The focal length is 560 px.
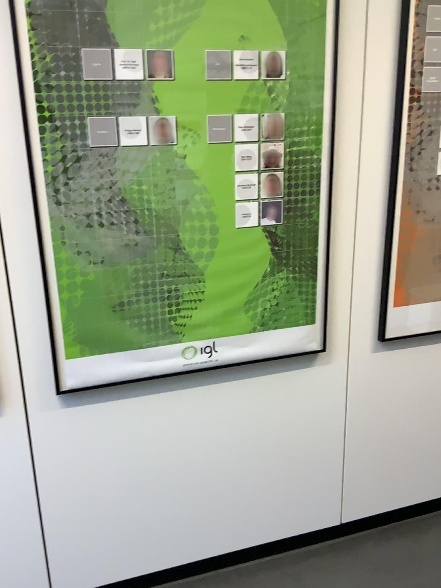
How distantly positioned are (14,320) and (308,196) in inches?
38.3

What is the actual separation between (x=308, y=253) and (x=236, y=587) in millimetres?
1231

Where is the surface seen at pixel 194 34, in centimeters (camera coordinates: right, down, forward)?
(-7, -71, 156)

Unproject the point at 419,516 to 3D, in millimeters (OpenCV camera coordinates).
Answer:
(837, 935, 2371)

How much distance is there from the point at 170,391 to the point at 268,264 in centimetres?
53

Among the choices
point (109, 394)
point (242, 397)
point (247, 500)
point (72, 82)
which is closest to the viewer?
point (72, 82)

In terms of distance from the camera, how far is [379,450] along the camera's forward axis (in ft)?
7.28

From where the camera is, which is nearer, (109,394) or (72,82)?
(72,82)

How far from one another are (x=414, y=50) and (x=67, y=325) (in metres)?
1.38

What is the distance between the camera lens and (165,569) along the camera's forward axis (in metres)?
2.04

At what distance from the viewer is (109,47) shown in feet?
4.89

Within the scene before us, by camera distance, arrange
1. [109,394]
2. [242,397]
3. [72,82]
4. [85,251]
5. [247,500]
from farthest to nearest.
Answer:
[247,500], [242,397], [109,394], [85,251], [72,82]

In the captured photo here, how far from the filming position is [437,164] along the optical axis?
6.27 ft

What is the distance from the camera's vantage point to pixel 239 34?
1.59 m

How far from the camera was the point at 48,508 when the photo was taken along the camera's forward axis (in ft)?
5.94

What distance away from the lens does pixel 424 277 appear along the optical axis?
2034 mm

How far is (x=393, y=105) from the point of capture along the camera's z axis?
6.01 feet

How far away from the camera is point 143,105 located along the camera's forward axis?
1556 mm

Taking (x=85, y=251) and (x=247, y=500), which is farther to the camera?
(x=247, y=500)

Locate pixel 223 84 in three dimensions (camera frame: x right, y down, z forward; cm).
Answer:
(1, -60, 161)

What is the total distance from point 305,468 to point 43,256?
1.24m

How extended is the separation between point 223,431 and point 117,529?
49 centimetres

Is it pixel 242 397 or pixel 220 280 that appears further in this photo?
pixel 242 397
